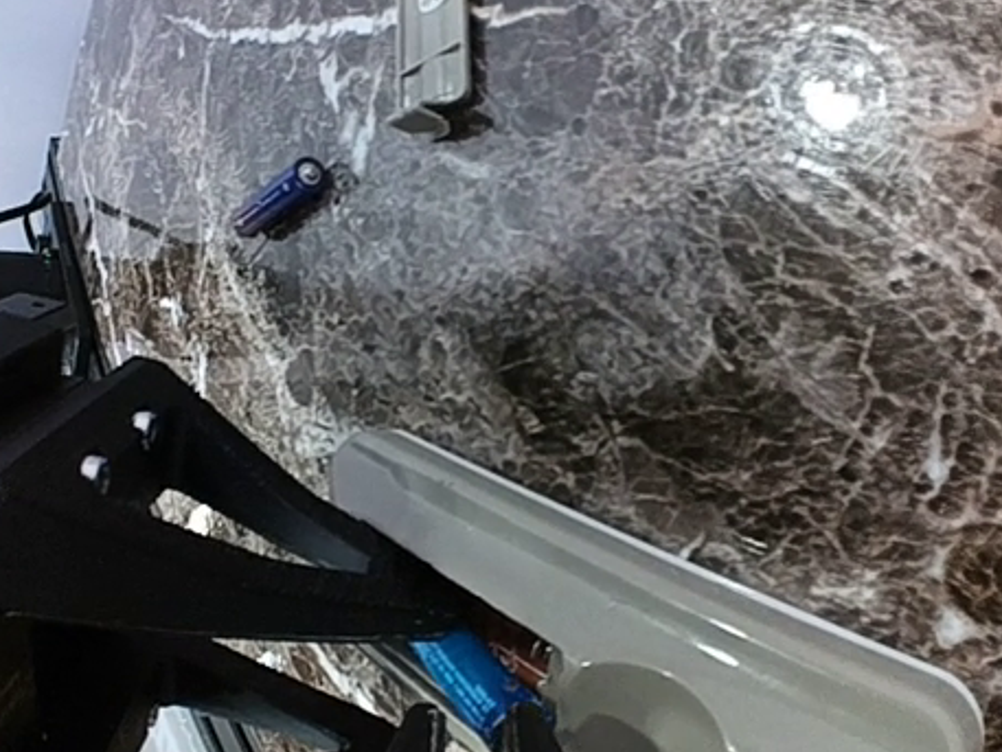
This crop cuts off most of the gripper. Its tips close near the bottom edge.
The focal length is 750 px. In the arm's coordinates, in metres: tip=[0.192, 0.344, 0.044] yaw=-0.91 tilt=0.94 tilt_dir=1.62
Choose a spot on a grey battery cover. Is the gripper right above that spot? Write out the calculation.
Grey battery cover: at (433, 14)
Where the gripper would land: (574, 693)
Error right in the picture ≈ -0.050 m
Error up in the picture ≈ 0.130 m
Picture right, in the arm's axes = (cos(yaw), sin(yaw)) = (cos(-0.91), sin(-0.91)) = (0.614, -0.790)
Picture up, in the arm's axes = (-sin(yaw), cos(yaw)) = (0.790, 0.614)
Move = error right × picture right + error up × picture up = -0.050 × (0.614, -0.790) + 0.130 × (0.790, 0.614) = (0.072, 0.119) m
Target = tip + move = (0.192, 0.344) + (0.072, 0.119) = (0.264, 0.463) m
Distance to move = √(0.072² + 0.119²) = 0.139 m
Lined up (within 0.02 m)? 0.139 ≥ 0.02, so no
